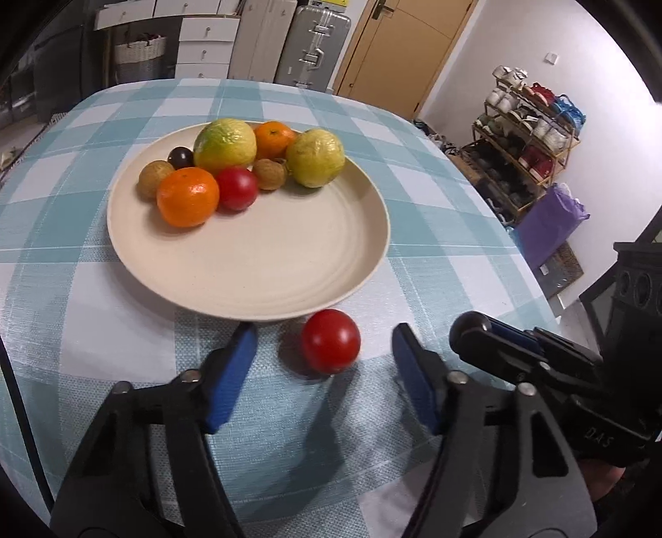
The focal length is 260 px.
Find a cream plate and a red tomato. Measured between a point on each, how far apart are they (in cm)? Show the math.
Cream plate: at (302, 249), depth ≈ 16.7 cm
Red tomato: at (329, 337), depth ≈ 10.9 cm
Offset in the image plane ≈ 4.4 cm
Depth offset = 16.7 - 10.9 = 5.8 cm
Total distance = √(offset in the image plane² + depth offset²) = √(4.4² + 5.8²) = 7.3 cm
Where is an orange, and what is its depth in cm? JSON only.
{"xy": [187, 197], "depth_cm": 12.6}
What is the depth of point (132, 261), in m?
0.102
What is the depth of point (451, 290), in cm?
19.5
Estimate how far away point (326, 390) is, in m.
0.119
